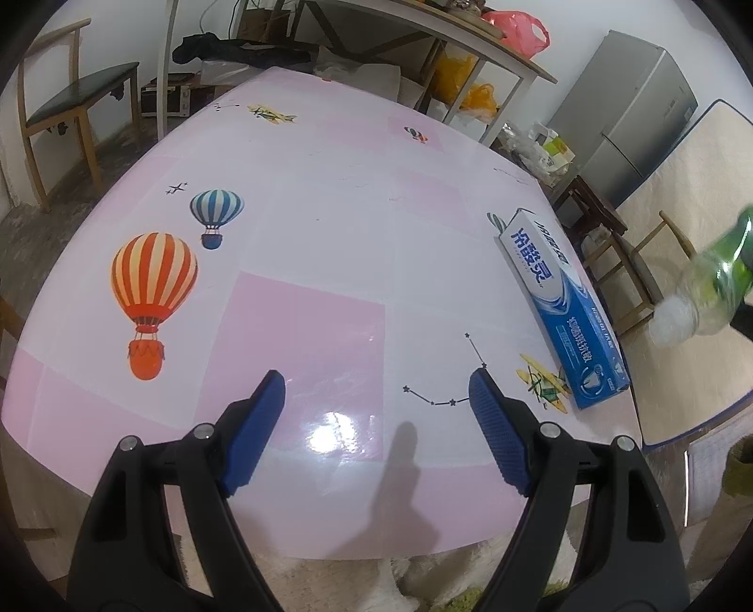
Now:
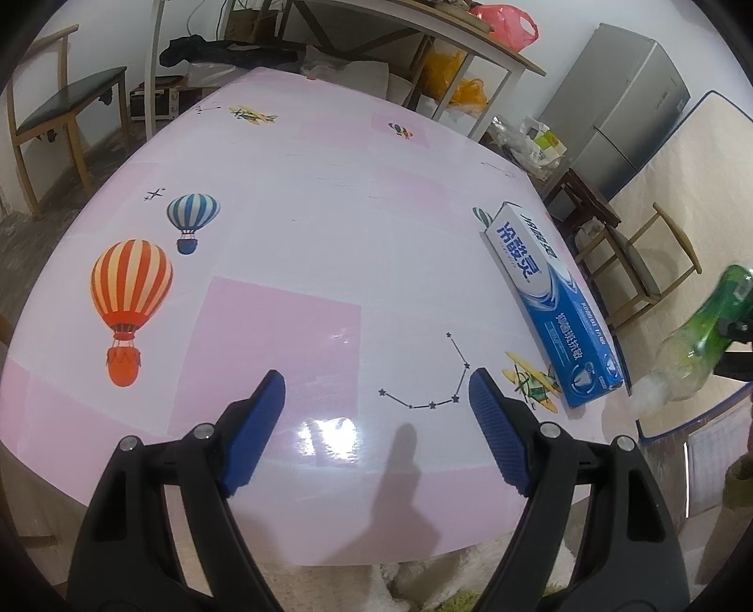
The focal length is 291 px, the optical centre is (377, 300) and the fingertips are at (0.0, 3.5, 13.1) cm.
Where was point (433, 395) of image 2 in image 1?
[452, 393]
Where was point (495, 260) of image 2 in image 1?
[509, 265]
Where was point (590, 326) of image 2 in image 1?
[599, 330]
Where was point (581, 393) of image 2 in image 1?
[590, 395]
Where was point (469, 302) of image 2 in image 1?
[485, 305]
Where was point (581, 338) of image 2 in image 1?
[591, 341]
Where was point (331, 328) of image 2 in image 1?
[354, 326]
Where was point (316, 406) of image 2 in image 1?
[335, 402]
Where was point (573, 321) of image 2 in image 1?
[583, 325]
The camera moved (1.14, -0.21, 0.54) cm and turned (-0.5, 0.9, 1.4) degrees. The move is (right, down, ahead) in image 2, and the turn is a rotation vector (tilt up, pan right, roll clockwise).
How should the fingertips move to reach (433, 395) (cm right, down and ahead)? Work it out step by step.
In image 1: (452, 393)
Lens distortion: too large to triangulate
Depth ≈ 16.3 cm
Right of the camera ≈ 3.3 cm
Down from the camera ≈ 5.6 cm
From the fingertips = (right, down, depth) − fingertips = (3.3, 5.6, 16.3) − (0.0, 3.5, 13.1) = (3.3, 2.1, 3.2) cm
Is that point where the fingertips would close? no
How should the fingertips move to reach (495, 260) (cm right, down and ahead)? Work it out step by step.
In image 1: (509, 265)
Lens distortion: small
With the camera's turn undone = (509, 265) rotated by (0.5, -0.9, -1.4) degrees = (503, 260)
Shift in x = 503 − 495 = 8 px, too small to triangulate
Depth ≈ 27.0 cm
Right of the camera ≈ 11.7 cm
Down from the camera ≈ -4.0 cm
From the fingertips = (right, down, depth) − fingertips = (11.7, -4.0, 27.0) − (0.0, 3.5, 13.1) = (11.7, -7.5, 13.9) cm
Is that point where the fingertips would close? no
